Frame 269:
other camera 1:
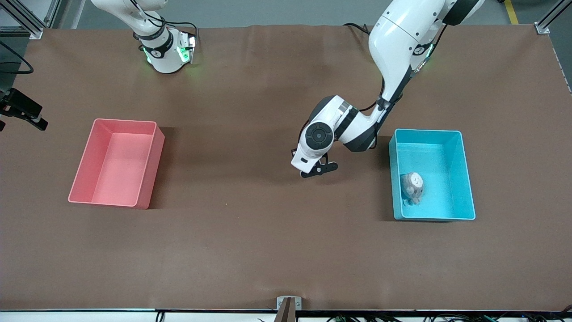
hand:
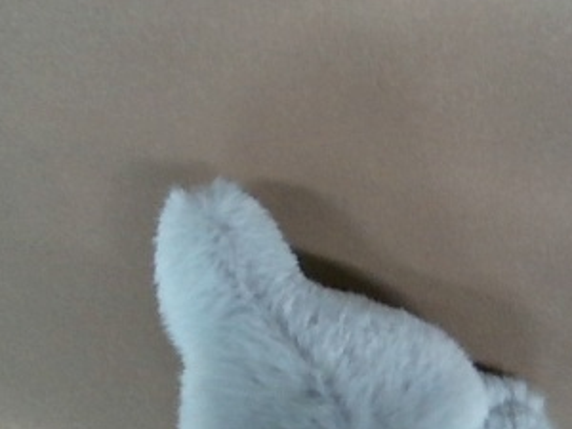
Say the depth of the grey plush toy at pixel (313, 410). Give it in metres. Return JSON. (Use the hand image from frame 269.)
{"value_m": 0.135}
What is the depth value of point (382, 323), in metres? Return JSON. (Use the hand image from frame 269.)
{"value_m": 0.147}
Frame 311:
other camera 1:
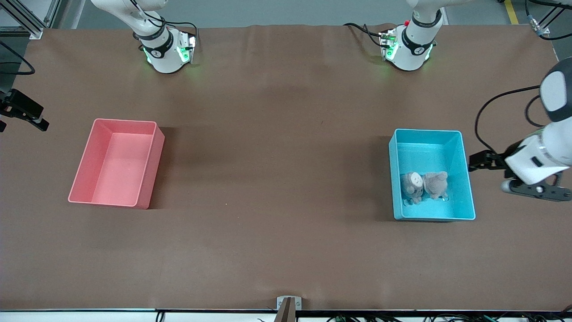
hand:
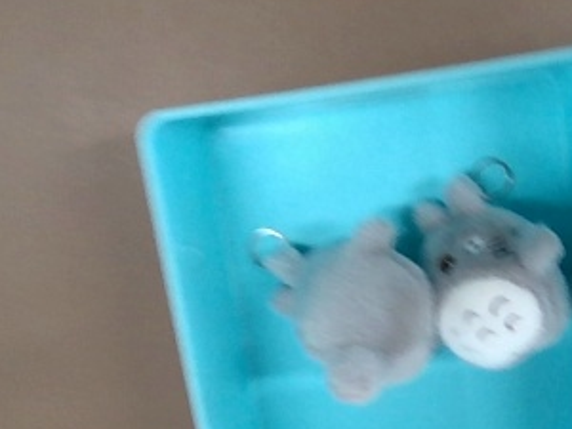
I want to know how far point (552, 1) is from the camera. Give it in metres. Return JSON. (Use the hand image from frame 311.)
{"value_m": 0.434}
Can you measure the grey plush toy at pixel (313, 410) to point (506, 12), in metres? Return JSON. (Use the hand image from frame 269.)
{"value_m": 0.087}
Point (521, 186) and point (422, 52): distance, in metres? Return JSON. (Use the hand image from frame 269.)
{"value_m": 0.036}
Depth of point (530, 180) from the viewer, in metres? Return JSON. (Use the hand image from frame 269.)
{"value_m": 0.157}
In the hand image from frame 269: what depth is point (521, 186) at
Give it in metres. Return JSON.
{"value_m": 0.158}
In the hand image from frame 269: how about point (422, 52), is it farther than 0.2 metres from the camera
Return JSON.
{"value": false}
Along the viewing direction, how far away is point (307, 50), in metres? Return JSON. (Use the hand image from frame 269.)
{"value_m": 0.155}
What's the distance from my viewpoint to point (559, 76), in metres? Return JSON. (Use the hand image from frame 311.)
{"value_m": 0.428}
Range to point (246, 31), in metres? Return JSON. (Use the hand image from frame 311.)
{"value_m": 0.454}
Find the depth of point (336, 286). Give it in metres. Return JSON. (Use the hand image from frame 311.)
{"value_m": 0.401}
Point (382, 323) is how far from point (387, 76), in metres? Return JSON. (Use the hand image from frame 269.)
{"value_m": 0.051}
